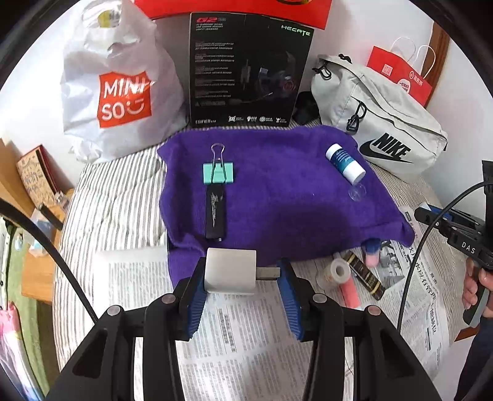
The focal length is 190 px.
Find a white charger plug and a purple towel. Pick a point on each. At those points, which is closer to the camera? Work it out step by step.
White charger plug: at (231, 271), depth: about 10.0 cm
Purple towel: at (277, 191), depth: about 26.3 cm
Compare the depths: 10.0 < 26.3
Answer: white charger plug
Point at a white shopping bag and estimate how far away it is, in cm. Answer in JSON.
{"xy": [120, 93], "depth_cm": 17.7}
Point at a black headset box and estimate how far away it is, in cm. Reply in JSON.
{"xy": [246, 71], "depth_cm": 26.0}
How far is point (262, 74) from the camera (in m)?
0.269
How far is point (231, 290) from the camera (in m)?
0.098
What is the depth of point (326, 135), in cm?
31.6
